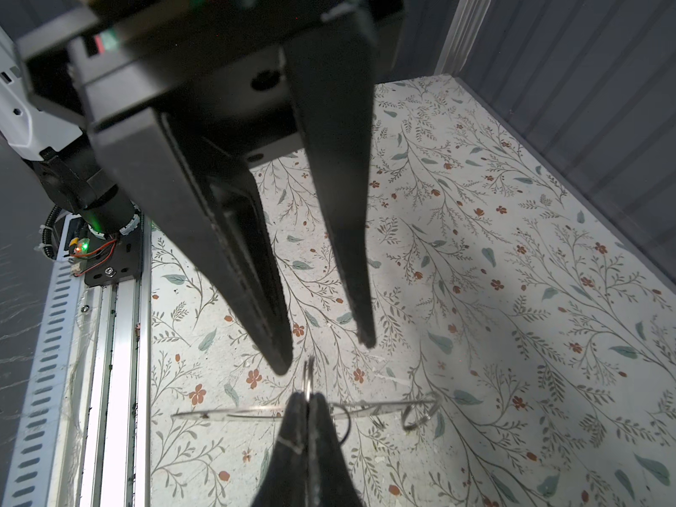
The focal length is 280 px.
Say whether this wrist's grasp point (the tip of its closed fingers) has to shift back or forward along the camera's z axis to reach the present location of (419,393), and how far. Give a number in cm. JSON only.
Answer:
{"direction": "forward", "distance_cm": 24.7}

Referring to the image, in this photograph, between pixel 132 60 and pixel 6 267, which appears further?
pixel 6 267

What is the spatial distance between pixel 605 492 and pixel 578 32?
62.2 centimetres

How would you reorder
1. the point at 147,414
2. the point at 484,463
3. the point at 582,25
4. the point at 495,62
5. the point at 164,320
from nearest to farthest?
the point at 147,414 → the point at 484,463 → the point at 164,320 → the point at 582,25 → the point at 495,62

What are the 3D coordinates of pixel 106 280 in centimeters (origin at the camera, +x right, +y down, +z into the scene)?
(-31.2, 3.5, 35.2)

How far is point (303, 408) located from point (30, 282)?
483mm

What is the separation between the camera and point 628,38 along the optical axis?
46.9 centimetres

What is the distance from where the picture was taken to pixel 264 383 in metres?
0.32

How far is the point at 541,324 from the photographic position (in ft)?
1.33

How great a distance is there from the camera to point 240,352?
1.108 feet

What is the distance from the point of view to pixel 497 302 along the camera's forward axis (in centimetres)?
41.5

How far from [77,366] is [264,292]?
361mm

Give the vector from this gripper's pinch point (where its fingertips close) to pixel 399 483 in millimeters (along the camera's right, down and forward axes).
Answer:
(71, 166, 201)

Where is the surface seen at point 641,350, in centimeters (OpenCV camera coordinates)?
(37.9, 11.3, 40.5)

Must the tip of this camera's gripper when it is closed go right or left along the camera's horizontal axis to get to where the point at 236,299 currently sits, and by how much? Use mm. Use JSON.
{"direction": "left", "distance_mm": 18}

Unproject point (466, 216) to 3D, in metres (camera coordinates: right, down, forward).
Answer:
(0.208, -0.057, 0.491)

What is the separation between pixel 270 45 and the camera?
6.1 centimetres

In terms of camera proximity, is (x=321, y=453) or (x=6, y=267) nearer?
(x=321, y=453)

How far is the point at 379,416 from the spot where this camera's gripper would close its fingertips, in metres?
0.26

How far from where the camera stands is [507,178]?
548mm

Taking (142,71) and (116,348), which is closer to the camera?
(142,71)

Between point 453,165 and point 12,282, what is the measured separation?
71.2 cm

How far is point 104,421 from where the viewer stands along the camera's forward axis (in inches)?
11.24

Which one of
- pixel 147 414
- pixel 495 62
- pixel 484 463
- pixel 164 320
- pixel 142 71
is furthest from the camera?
pixel 495 62

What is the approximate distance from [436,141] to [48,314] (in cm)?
68.2

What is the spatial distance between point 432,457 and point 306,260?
0.847 feet

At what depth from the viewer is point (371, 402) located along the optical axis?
330 millimetres
